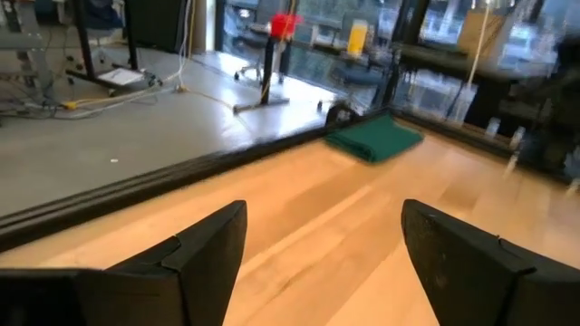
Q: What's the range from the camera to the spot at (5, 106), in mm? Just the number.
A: 2095
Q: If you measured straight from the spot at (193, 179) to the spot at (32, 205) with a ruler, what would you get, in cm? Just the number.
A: 157.1
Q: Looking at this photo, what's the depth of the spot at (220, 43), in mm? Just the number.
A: 4450
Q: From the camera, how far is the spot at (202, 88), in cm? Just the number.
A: 321.6
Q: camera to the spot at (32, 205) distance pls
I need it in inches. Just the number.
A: 56.7
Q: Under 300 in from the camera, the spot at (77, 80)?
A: Yes
